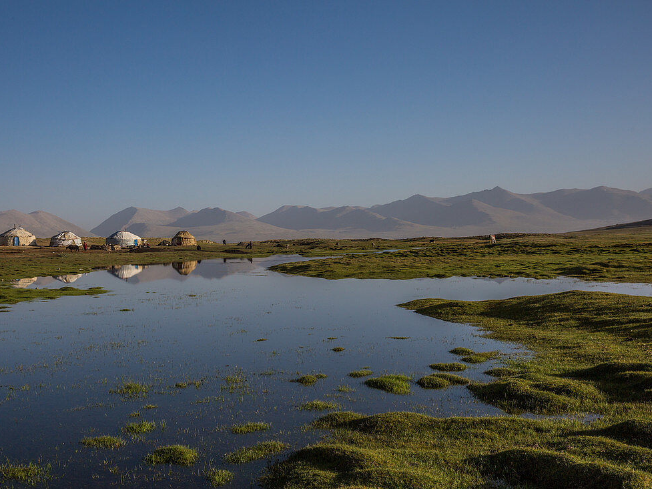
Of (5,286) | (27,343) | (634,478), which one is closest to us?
(634,478)

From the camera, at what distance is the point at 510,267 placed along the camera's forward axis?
2924 inches

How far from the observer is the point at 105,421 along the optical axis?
15910mm

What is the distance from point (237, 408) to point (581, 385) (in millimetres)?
13742

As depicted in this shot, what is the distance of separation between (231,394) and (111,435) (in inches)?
196

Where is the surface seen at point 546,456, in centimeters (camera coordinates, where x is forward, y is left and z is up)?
(1105, -572, -550)

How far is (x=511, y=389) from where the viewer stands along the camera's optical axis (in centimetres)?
1701

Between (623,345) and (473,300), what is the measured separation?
817 inches

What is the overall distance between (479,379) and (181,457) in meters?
13.2

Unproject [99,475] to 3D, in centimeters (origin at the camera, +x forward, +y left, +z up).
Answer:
(1223, 658, -672)

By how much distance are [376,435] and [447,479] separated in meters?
3.46

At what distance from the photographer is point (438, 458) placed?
1216cm

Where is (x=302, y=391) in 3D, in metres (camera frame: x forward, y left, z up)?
(18.69, 1.03, -6.48)

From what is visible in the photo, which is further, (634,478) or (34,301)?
(34,301)

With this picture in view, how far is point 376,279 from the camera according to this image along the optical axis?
65.2 meters

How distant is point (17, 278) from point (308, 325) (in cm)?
5784

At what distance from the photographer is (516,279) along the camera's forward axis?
60155 mm

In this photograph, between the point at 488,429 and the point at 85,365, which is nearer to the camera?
the point at 488,429

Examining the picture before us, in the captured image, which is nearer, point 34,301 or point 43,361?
point 43,361

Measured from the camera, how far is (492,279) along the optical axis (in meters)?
60.8

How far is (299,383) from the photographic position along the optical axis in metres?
19.7

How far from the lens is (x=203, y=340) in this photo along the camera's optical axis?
93.5ft

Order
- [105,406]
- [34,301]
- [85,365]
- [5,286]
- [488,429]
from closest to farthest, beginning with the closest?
1. [488,429]
2. [105,406]
3. [85,365]
4. [34,301]
5. [5,286]
